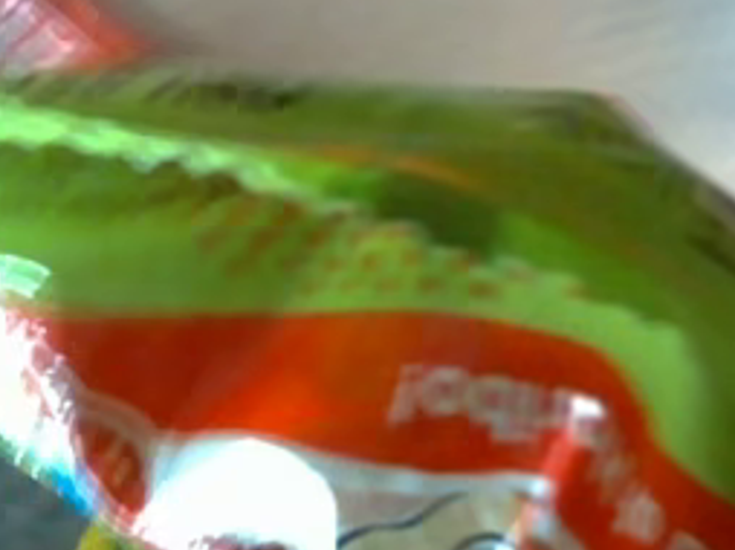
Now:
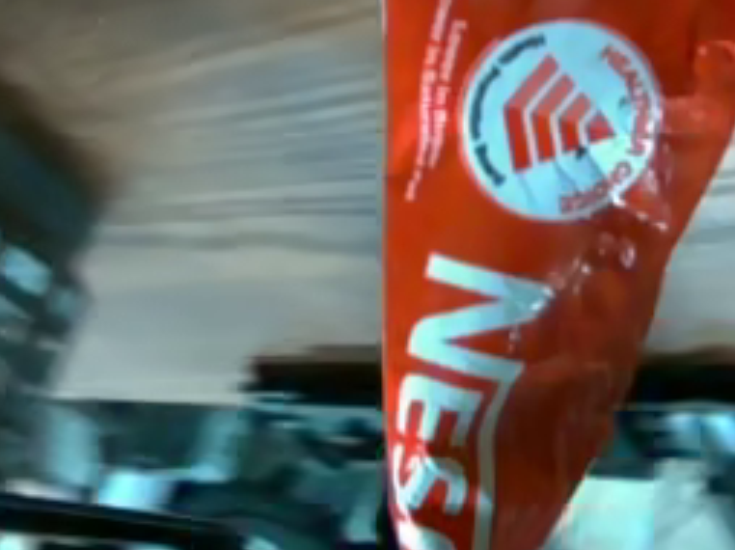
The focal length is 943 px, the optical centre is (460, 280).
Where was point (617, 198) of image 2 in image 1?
moved
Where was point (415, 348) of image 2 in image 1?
moved
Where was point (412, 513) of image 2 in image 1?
moved
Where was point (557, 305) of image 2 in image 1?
moved
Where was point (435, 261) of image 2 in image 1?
moved
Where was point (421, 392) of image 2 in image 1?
moved
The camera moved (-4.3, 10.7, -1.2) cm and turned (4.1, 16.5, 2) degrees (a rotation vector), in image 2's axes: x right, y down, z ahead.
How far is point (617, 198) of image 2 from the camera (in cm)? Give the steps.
Same point in image 1: it moved, so can't triangulate
Depth ≈ 7.4 cm
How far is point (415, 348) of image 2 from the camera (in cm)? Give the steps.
Same point in image 1: it moved, so can't triangulate
Depth ≈ 7.7 cm
